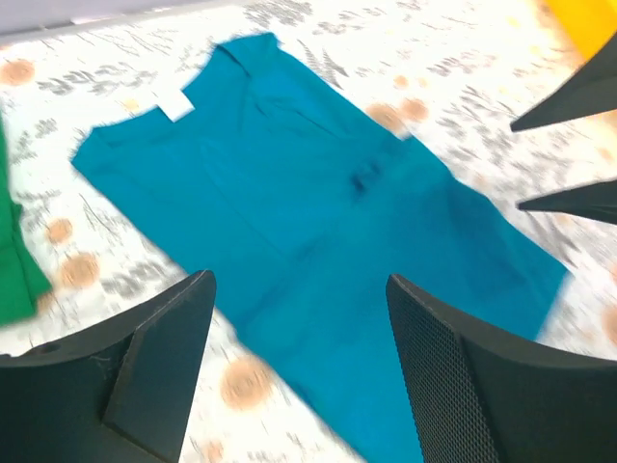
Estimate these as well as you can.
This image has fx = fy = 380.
1. How far apart are the fingertips and the teal t-shirt at 318,203, in millimeters? Roughly is fine.
The gap between the jaw tips and the teal t-shirt at 318,203 is about 198 millimeters.
